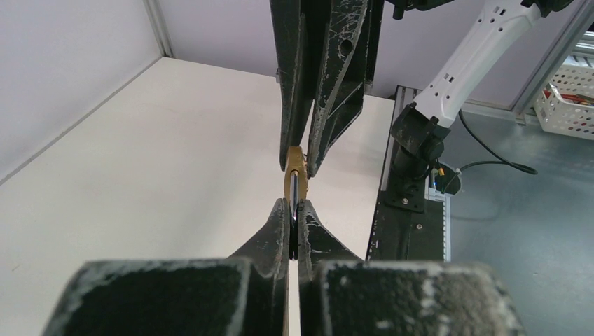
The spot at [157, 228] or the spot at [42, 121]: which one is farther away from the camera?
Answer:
spot at [42, 121]
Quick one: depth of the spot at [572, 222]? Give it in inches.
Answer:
21
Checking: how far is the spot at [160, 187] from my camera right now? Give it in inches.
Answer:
23
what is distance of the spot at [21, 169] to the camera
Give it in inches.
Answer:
24
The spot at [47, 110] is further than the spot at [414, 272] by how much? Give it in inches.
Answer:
25
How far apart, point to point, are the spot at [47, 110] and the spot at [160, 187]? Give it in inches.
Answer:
13
